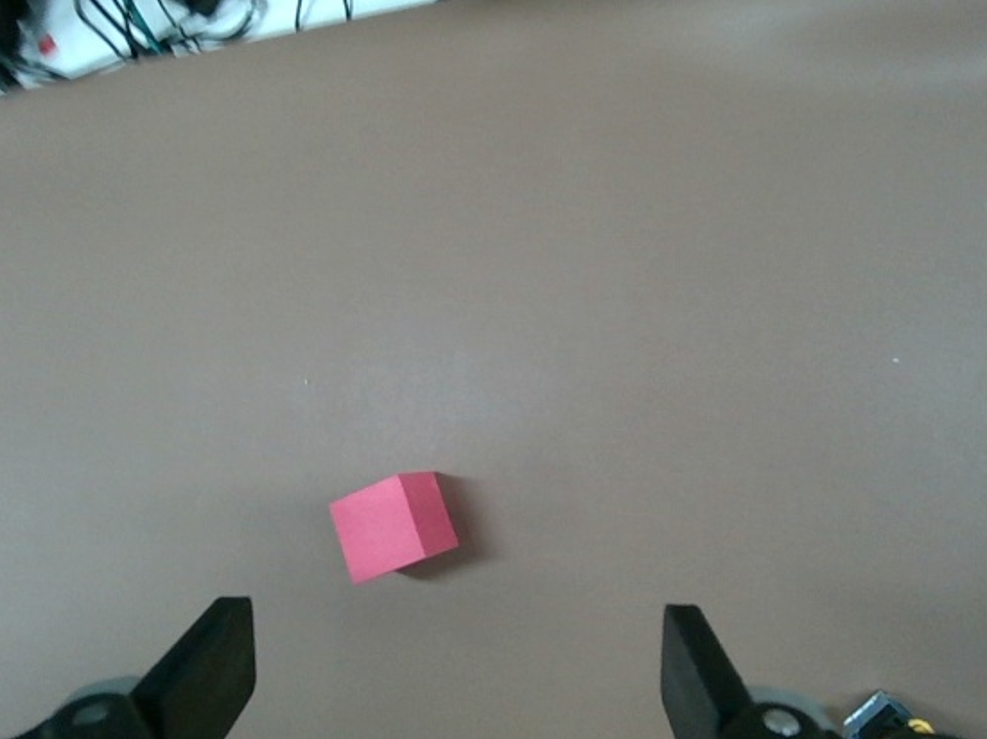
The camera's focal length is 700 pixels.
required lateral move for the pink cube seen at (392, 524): Left.
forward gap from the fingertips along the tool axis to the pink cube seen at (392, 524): 302 mm.
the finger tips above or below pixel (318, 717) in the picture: Above.
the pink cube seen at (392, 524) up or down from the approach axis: Down.
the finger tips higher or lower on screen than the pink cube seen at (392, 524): Lower.
